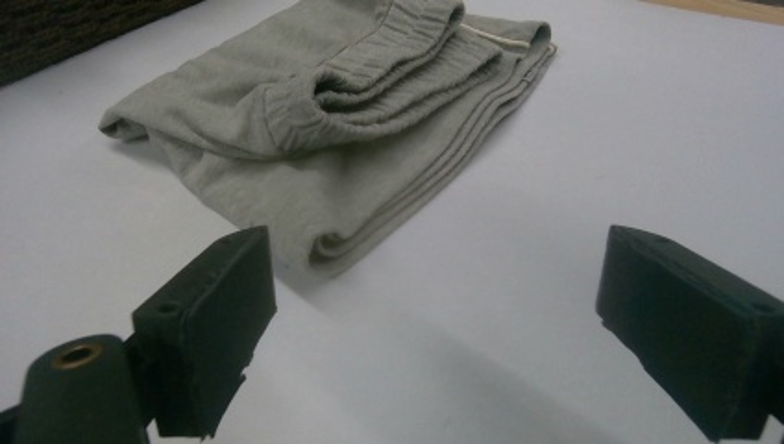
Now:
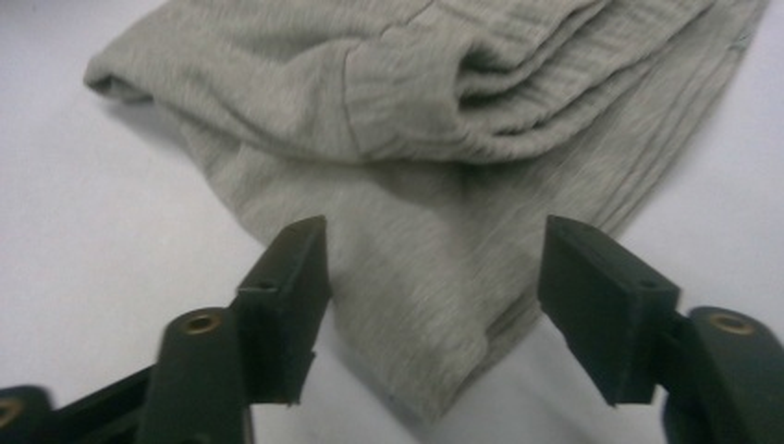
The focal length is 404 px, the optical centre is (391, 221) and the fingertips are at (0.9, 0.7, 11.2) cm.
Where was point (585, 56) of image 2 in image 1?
[413, 85]
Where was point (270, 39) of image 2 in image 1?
[225, 92]
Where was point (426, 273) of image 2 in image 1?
[314, 206]
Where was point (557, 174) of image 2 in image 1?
[403, 154]
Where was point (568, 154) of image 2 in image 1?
[411, 144]
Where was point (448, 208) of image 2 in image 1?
[332, 175]
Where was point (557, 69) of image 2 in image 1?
[395, 93]
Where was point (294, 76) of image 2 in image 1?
[238, 110]
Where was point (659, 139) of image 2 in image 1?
[464, 130]
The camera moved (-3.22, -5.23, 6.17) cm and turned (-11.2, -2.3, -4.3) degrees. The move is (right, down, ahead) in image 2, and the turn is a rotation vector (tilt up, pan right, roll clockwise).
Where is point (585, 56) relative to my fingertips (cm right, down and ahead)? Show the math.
In image 1: (413, 85)
Lens distortion: small
Corrected for the turn = (413, 85) rotated by (11.2, 2.3, 4.3) degrees = (446, -8)
Shift in x = 446 - 585 = -139 px
Pixels from centre = 446 - 391 = 55 px
Depth = (focal length * move right - pixels from centre * move ahead) / shift = (404 * (-3.22) - 55 * 6.17) / (-139) = (-1300.88 - 339.35) / (-139) = -1640.23 / (-139) = 11.8 cm
Right of the camera = (x - centre x) * depth / focal length = (585 - 391) * 11.8 / 404 = 5.7 cm
Down from the camera = (y - centre y) * depth / focal length = (56 - 221) * 11.8 / 404 = -4.8 cm
Offset = (right, down, depth) - fingertips = (5.7, -4.8, 11.8) - (0.9, 0.7, 11.2) = (4.8, -5.5, 0.6) cm
If I closed now, would that point be between the fingertips? no
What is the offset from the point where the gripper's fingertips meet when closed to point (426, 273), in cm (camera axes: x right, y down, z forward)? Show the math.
In image 1: (314, 206)
Lens distortion: small
Corrected for the turn = (314, 206) rotated by (11.2, 2.3, 4.3) degrees = (333, 120)
Shift in y = 120 - 273 = -153 px
Pixels from centre = 120 - 221 = -101 px
Depth = (focal length * move down - pixels from centre * move ahead) / shift = (404 * (-5.23) - (-101) * 6.17) / (-153) = (-2112.92 - (-623.17)) / (-153) = -1489.75 / (-153) = 9.7 cm
Right of the camera = (x - centre x) * depth / focal length = (426 - 391) * 9.7 / 404 = 0.8 cm
Down from the camera = (y - centre y) * depth / focal length = (273 - 221) * 9.7 / 404 = 1.2 cm
Offset = (right, down, depth) - fingertips = (0.8, 1.2, 9.7) - (0.9, 0.7, 11.2) = (-0.1, 0.5, -1.5) cm
If I closed now, would that point be between the fingertips? yes
